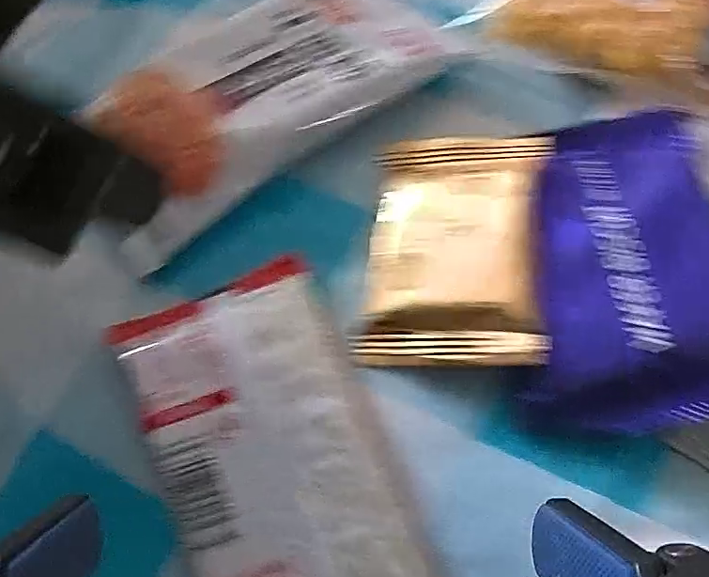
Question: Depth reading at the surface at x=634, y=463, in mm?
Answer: roughly 194 millimeters

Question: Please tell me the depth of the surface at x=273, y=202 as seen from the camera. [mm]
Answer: roughly 245 millimeters

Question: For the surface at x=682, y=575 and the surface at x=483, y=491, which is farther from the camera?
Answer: the surface at x=483, y=491

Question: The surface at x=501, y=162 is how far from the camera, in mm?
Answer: roughly 220 millimeters

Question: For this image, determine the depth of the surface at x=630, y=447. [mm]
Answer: roughly 196 millimeters

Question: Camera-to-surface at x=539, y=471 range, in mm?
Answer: roughly 194 millimeters

